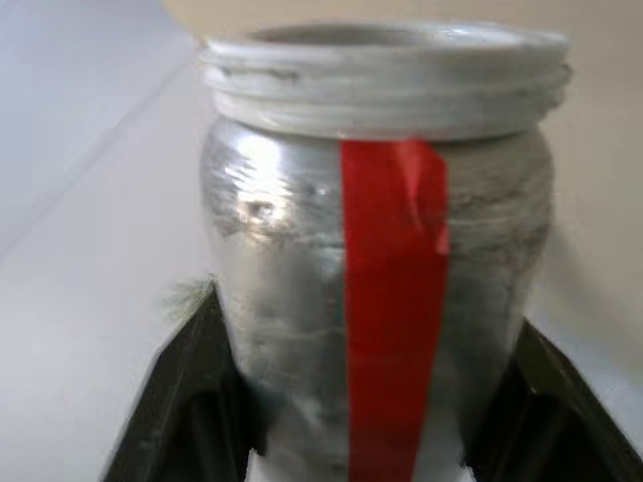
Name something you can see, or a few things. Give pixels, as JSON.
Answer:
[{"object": "jar", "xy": [382, 282]}]

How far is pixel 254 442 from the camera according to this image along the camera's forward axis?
0.225 ft

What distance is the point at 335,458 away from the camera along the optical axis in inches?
2.44

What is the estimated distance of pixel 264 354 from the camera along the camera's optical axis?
0.060 m

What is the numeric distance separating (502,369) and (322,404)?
0.029 m

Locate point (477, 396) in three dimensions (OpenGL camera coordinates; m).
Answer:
(0.024, -0.024, -0.062)

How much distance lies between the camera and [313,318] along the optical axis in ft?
0.183

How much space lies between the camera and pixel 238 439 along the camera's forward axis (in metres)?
0.063

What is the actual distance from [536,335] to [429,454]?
0.026 m

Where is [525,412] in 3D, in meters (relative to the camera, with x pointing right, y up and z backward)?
(0.031, -0.026, -0.060)

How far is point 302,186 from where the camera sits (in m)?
0.055

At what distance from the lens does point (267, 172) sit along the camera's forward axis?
2.19 inches

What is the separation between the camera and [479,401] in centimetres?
6.2
